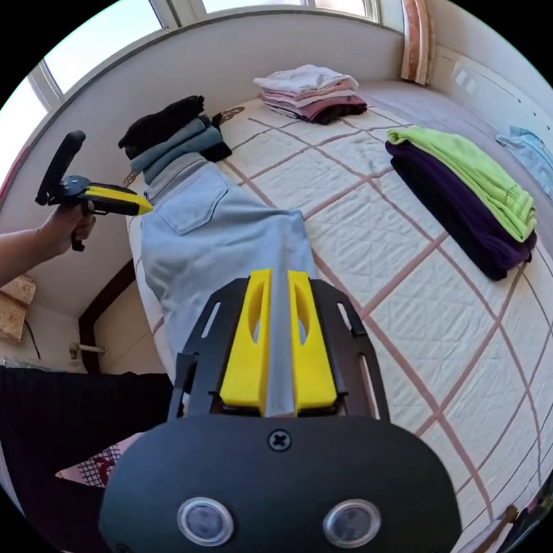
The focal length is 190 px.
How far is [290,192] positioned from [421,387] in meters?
0.403

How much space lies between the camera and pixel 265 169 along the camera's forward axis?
1.397 ft

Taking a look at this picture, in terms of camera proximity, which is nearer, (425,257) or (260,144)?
(425,257)

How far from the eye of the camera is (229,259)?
12.07 inches

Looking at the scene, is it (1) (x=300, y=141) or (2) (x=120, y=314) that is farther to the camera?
(2) (x=120, y=314)

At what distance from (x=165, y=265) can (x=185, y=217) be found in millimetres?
104

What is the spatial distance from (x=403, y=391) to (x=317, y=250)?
0.241 metres

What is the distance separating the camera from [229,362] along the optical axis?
0.226 feet

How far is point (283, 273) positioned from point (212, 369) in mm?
212

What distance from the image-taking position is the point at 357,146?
415mm

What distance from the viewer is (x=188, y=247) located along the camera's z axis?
32.7cm

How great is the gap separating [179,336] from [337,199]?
0.366 metres

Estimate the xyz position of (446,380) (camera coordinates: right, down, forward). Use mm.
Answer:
(238, 137, 174)

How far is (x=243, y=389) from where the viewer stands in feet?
0.196

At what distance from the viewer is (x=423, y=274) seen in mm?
248

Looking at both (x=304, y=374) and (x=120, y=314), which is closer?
(x=304, y=374)

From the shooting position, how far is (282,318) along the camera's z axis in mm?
249

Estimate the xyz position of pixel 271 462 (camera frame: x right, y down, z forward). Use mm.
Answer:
(-2, 48, 35)

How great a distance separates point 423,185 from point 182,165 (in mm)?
555

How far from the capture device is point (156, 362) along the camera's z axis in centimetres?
100.3

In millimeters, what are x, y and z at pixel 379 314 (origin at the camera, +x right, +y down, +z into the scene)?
(142, 50, 235)

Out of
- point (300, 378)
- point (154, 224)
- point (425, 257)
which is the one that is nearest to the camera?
point (300, 378)

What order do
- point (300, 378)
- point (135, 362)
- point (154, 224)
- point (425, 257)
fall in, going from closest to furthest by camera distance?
point (300, 378) → point (425, 257) → point (154, 224) → point (135, 362)
